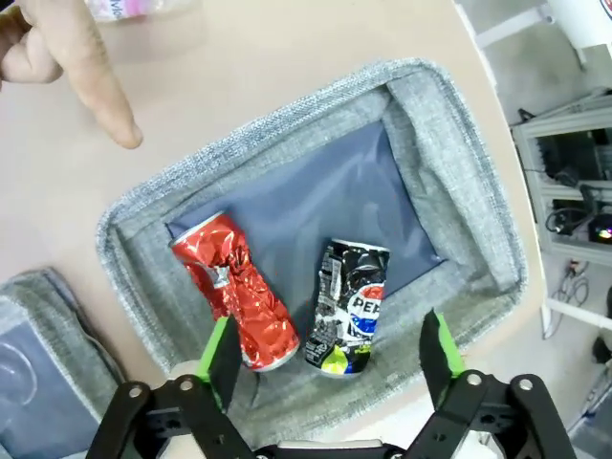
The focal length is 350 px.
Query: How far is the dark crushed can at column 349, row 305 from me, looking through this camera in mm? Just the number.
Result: 271
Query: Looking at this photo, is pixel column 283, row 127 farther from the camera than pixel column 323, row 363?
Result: no
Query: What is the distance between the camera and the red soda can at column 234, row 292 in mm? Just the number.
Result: 253
